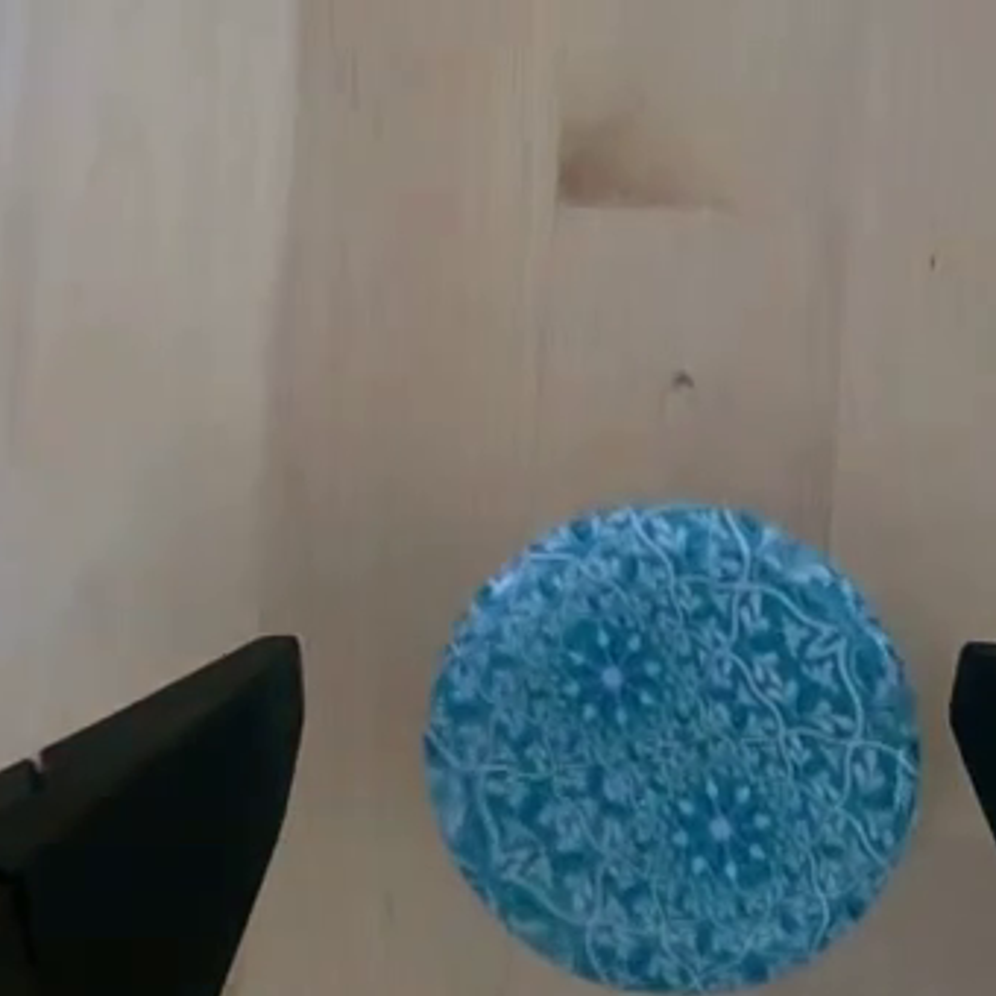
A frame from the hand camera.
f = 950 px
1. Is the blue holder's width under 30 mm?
no
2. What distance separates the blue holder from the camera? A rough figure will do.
116 mm
